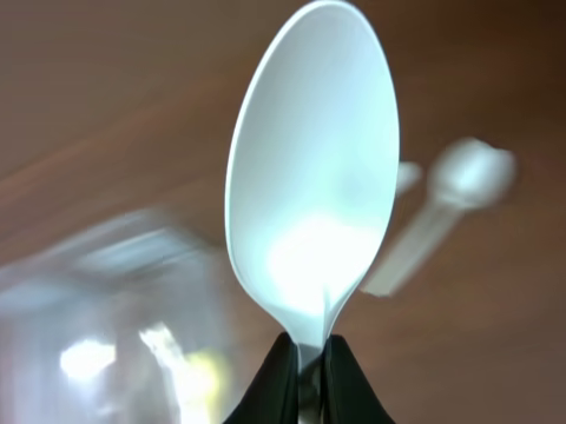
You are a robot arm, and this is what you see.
the point at [436, 194] vs the point at [71, 381] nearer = point at [436, 194]
the point at [188, 358] camera range (inches) = 14.8
the point at [507, 26] depth value (inches) = 14.6
